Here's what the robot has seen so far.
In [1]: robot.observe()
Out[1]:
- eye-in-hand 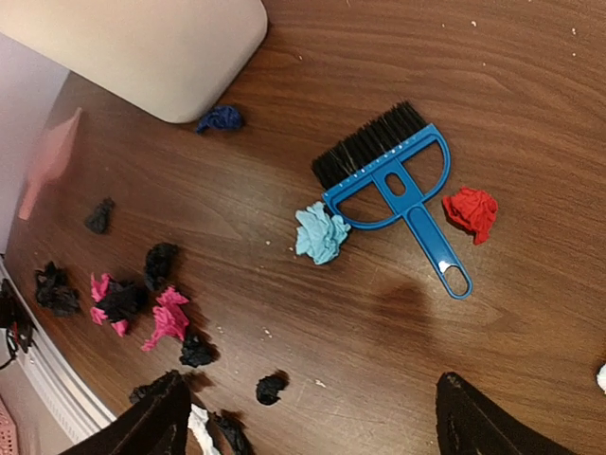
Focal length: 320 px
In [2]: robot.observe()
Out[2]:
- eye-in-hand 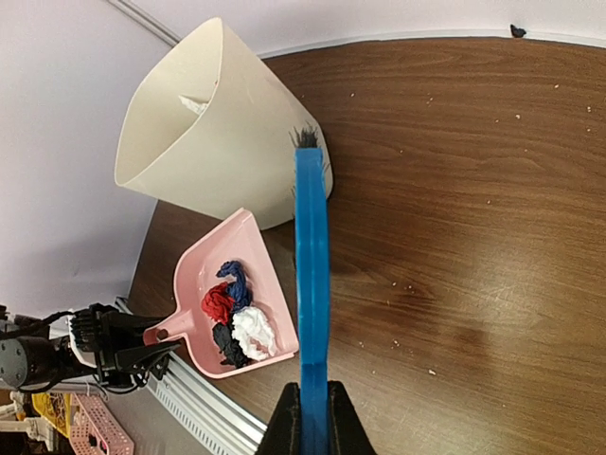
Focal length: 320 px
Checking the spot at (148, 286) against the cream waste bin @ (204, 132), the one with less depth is the cream waste bin @ (204, 132).
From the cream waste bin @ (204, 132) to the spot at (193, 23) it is 599 mm.
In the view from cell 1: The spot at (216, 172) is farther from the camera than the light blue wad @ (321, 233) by 71 mm.
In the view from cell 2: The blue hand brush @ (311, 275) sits 79 mm from the camera.
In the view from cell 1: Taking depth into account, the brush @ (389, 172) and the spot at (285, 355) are 169 mm apart.
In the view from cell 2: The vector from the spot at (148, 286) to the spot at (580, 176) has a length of 863 mm.
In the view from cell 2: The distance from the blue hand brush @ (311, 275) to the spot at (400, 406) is 365 mm.
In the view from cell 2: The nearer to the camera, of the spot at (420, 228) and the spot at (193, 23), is the spot at (420, 228).
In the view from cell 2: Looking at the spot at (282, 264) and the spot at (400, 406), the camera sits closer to the spot at (400, 406).
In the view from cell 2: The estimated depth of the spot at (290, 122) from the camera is 378 mm.
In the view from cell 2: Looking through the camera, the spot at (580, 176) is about 299 mm away.
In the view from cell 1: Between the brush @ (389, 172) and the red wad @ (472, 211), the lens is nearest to the red wad.
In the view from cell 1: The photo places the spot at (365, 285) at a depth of 238 mm.
